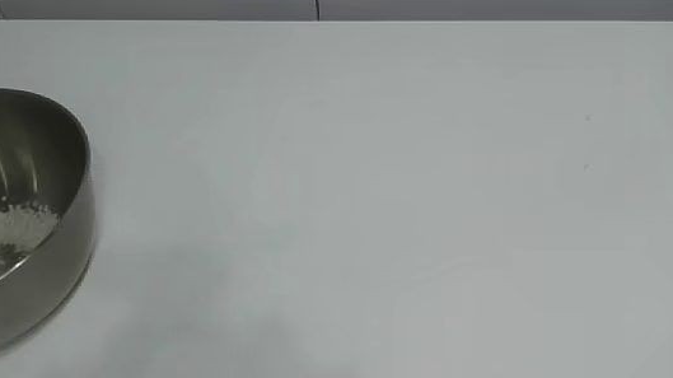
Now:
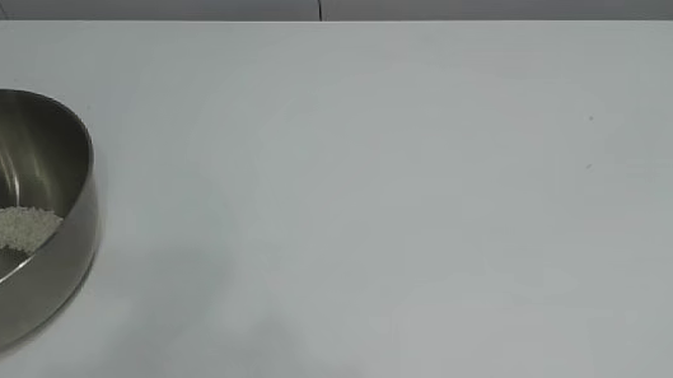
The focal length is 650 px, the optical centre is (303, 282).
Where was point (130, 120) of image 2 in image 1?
[127, 119]
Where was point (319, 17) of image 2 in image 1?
[317, 16]
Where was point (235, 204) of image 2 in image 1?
[233, 203]
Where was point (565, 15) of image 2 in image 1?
[562, 14]
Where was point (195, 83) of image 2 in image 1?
[192, 82]
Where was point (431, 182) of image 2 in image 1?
[429, 180]
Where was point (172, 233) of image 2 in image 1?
[170, 232]
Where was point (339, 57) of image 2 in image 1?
[336, 56]
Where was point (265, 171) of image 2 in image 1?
[263, 169]
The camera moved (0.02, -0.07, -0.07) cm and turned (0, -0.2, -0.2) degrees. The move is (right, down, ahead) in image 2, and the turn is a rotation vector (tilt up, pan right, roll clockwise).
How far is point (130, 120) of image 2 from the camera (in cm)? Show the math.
Same point in image 1: (127, 119)
Lens distortion: small
Corrected for the turn = (127, 119) rotated by (0, 0.2, 0.2) degrees = (130, 119)
Disparity in y = 119 − 120 = -1 px, too small to triangulate
Estimated depth ≈ 50.1 cm
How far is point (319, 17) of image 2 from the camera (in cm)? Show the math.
Same point in image 1: (317, 16)
Lens distortion: small
Corrected for the turn = (317, 16) rotated by (0, 0.2, 0.2) degrees = (320, 16)
Disparity in x = 320 − 319 = 1 px, too small to triangulate
Estimated depth ≈ 62.6 cm
